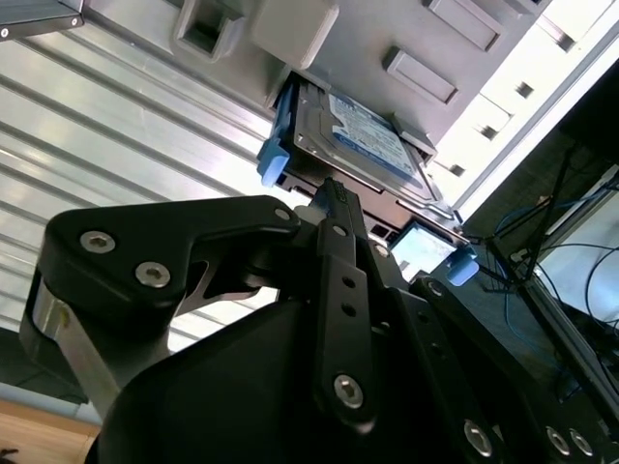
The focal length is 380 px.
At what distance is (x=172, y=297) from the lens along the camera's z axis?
7.1cm

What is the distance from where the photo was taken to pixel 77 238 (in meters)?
0.073

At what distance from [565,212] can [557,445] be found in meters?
1.196

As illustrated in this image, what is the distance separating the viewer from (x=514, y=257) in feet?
4.472

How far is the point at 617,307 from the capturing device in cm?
136.6

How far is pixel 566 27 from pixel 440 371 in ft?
1.011

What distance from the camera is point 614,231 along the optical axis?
118.6 cm

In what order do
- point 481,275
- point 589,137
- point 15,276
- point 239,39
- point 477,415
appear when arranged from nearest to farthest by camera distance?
point 477,415
point 239,39
point 15,276
point 589,137
point 481,275

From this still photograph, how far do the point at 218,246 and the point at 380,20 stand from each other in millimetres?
239

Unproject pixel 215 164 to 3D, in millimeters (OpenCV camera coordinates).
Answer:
(-81, -56, 332)

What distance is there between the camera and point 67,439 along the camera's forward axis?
771 millimetres

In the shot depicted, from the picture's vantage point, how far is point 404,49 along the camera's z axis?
275 mm

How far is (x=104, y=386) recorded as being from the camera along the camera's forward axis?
0.218ft

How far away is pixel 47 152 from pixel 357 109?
26.4 centimetres

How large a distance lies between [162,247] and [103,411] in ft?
0.105

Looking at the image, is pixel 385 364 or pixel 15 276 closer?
pixel 385 364

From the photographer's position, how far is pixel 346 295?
8.8cm

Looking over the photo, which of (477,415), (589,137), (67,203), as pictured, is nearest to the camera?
(477,415)

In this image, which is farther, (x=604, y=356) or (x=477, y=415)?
(x=604, y=356)

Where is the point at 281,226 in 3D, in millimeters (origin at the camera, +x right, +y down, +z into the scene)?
(-7, -1, 107)

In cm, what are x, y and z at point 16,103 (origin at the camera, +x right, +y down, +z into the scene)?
(-23.2, -10.0, 30.2)

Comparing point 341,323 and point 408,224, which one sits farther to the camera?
point 408,224

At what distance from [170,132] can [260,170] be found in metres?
0.187
